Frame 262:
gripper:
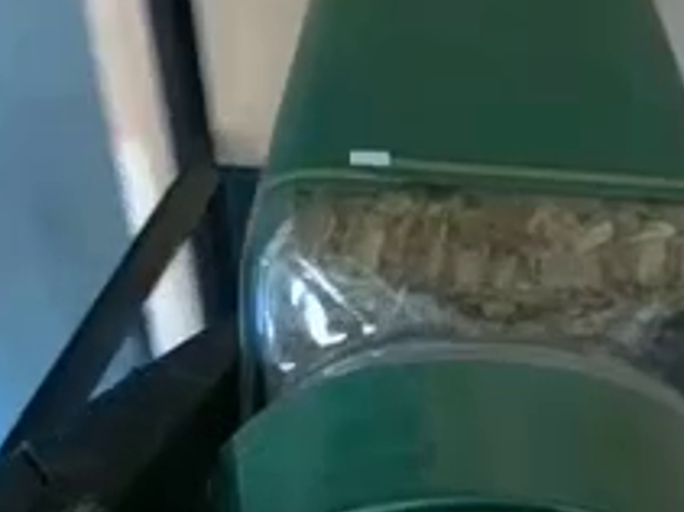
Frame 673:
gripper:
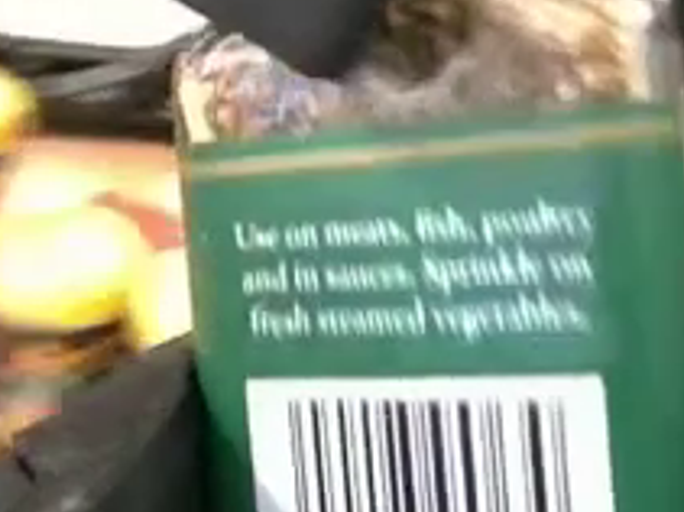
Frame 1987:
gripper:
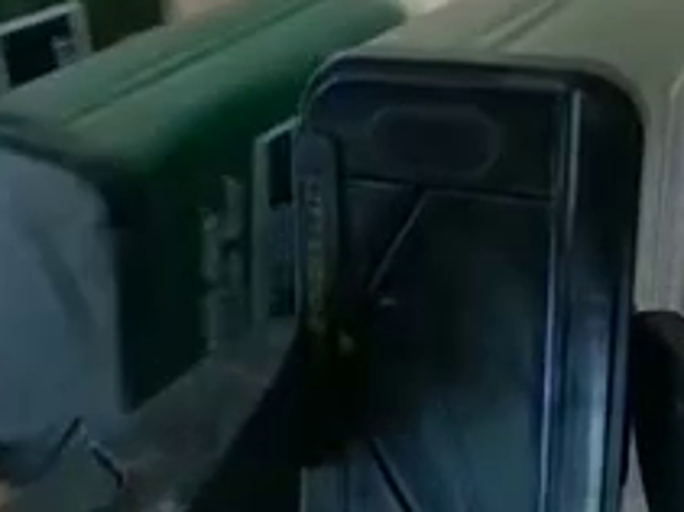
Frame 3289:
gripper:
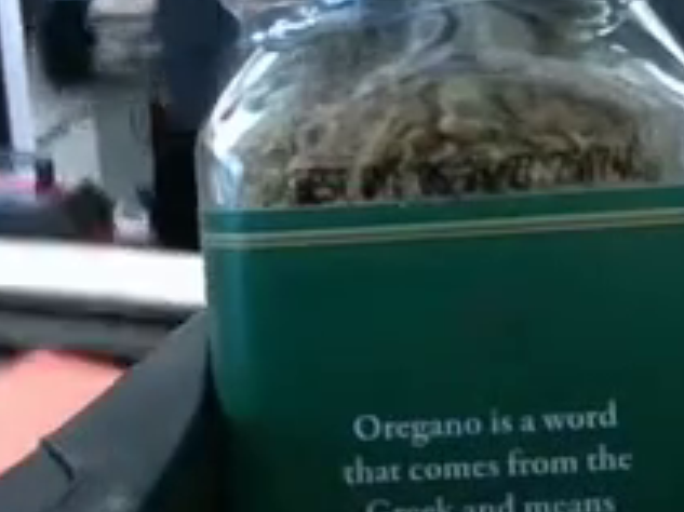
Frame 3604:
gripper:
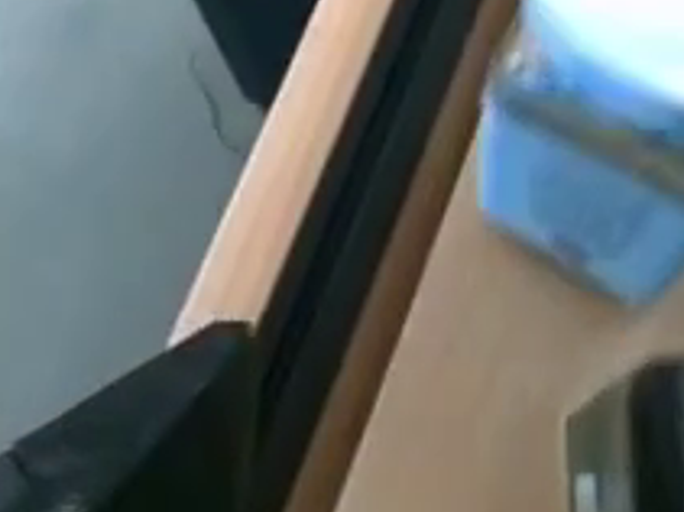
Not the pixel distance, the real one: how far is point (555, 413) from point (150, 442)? I'd say 14.9 cm.
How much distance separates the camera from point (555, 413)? 21.3 cm or so.
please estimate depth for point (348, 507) Roughly 21.2 cm from the viewpoint.
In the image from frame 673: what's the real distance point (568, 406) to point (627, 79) Estimated: 2.5 cm.
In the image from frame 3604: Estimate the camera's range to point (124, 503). The camera is 6.9 cm from point (124, 503).
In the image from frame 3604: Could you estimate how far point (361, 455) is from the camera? Close to 21.4 cm.
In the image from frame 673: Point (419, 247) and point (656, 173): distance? Best guess: 1.9 cm.
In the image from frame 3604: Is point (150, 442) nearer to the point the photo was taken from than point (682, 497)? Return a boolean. true
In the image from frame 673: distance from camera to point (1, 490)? Depth: 6.9 cm.
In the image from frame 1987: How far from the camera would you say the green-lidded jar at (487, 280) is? It's roughly 9.4 cm from the lens.
